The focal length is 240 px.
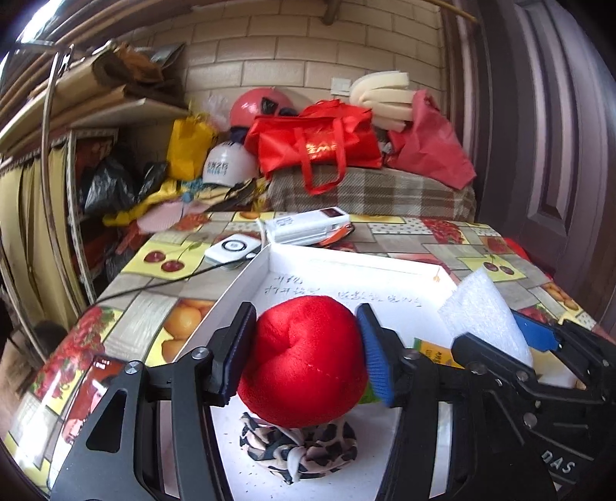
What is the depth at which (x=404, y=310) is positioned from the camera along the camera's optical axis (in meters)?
0.266

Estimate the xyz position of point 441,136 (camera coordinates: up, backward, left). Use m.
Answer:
(0.385, -0.630, -0.457)

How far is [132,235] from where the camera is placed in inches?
27.85

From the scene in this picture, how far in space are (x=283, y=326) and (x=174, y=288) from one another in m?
0.231

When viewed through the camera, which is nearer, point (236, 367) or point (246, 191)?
point (236, 367)

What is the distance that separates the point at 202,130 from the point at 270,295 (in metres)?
0.726

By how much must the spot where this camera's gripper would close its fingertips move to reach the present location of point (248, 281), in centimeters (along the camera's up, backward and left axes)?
(0.2, -13.0, 6.3)

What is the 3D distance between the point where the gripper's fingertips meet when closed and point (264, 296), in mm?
155

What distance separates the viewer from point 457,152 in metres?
0.622

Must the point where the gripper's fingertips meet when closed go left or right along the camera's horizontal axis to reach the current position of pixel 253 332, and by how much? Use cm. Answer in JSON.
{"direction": "left", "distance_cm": 2.4}

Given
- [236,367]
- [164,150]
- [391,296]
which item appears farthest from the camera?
[164,150]

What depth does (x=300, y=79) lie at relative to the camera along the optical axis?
82.9 centimetres

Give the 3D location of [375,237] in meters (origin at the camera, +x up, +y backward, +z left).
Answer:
(0.029, -0.484, -0.147)

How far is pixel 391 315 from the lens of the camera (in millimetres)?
256

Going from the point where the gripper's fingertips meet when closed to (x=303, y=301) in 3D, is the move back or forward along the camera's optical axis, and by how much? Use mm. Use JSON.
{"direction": "back", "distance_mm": 19}

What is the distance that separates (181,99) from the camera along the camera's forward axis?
2.518ft

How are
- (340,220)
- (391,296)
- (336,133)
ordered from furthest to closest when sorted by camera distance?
1. (336,133)
2. (340,220)
3. (391,296)

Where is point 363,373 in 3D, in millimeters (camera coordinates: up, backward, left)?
(-54, -93, -26)

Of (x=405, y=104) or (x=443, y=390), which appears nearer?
(x=443, y=390)

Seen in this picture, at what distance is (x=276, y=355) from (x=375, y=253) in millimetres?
358

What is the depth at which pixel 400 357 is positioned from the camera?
0.074 metres

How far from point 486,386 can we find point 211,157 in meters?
0.876

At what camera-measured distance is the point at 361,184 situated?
696 millimetres

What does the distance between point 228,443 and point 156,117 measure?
1.034 m

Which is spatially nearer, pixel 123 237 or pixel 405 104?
pixel 405 104

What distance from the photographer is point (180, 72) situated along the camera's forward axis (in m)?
0.750

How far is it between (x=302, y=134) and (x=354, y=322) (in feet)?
2.136
